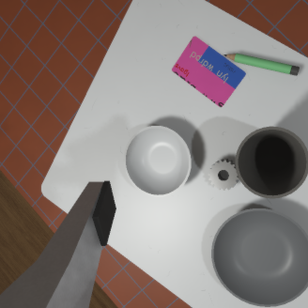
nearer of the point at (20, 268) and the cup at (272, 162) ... cup at (272, 162)
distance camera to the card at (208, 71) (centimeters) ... 42
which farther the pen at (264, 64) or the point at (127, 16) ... point at (127, 16)
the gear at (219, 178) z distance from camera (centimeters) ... 41
